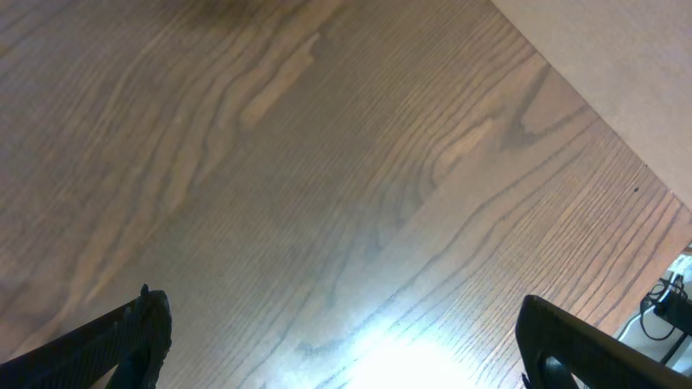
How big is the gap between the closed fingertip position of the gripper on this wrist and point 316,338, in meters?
0.284

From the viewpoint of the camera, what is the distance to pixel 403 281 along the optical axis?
36.4cm

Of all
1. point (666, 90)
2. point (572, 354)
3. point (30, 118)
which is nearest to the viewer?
point (572, 354)

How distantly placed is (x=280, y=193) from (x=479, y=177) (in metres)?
0.210

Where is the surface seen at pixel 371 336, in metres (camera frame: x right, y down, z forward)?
(0.030, 0.148, 0.361)

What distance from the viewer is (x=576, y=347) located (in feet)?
0.236

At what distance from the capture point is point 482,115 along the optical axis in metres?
0.373

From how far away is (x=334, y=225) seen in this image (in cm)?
35.5

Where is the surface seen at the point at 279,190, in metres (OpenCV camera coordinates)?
(-0.063, -0.002, 0.348)

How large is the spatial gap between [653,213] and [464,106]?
259 millimetres

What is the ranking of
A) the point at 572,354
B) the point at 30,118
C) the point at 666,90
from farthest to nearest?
1. the point at 666,90
2. the point at 30,118
3. the point at 572,354

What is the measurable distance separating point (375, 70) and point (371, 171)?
0.338 feet

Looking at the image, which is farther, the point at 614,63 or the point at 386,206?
the point at 614,63

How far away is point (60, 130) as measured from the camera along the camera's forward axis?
1.058ft

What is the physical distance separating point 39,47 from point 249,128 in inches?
7.93

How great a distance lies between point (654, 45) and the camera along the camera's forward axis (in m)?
0.384

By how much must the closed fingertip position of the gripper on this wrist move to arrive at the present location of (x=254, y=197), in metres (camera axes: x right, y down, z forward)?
(-0.086, -0.031, 0.250)

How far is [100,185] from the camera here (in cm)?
32.7

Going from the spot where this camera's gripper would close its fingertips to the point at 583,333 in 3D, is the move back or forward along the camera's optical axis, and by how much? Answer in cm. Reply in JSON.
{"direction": "back", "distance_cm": 2.3}

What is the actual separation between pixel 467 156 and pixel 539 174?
0.085m

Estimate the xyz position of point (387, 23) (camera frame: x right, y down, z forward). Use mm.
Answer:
(46, -175, 360)

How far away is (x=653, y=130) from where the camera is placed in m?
0.390

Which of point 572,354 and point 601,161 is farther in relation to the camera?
point 601,161

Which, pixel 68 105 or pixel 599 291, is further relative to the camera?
pixel 599 291

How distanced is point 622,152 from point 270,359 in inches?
17.54

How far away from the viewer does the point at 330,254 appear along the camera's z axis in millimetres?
355

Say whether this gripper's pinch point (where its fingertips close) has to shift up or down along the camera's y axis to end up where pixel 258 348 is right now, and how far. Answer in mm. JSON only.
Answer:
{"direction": "down", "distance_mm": 120}
